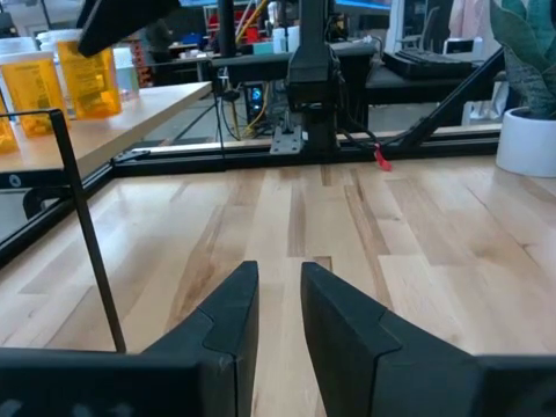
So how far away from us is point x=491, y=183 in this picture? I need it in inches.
approximately 20.0 in
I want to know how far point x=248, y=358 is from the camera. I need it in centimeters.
approximately 6.6 cm
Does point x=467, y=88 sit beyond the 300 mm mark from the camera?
yes
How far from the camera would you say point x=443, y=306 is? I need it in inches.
approximately 12.0 in
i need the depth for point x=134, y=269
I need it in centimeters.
approximately 37.7 cm
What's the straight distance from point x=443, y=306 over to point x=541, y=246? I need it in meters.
approximately 0.142 m
